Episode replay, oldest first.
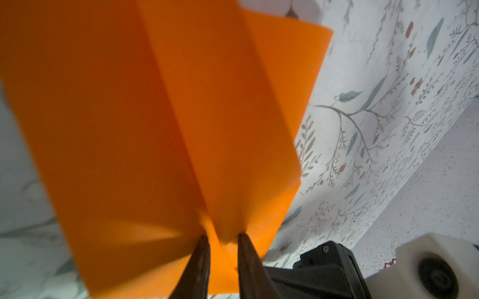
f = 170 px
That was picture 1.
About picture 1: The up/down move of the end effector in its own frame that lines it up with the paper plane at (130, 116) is 7.3 cm up.
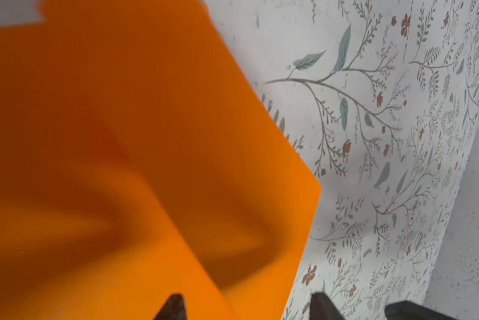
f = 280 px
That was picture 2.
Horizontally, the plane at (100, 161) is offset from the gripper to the left.
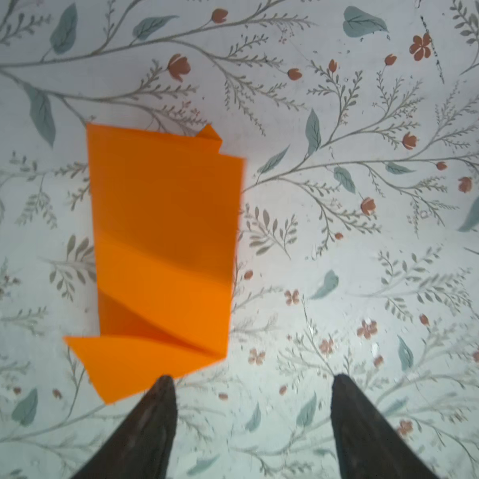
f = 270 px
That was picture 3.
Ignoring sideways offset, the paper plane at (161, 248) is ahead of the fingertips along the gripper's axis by 11.2 cm.
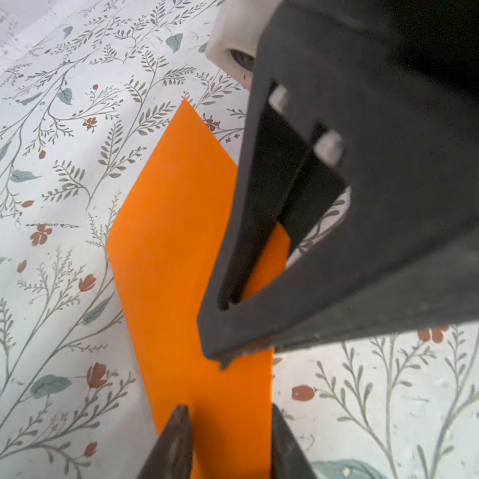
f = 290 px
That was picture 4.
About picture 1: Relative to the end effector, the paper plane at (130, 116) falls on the left.
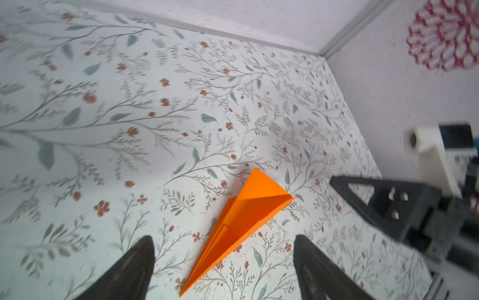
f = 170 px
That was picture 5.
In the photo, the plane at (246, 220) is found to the right of the gripper.
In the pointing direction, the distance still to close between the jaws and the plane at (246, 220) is 12.1 cm.
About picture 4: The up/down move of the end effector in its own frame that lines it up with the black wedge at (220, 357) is 2.6 cm up.
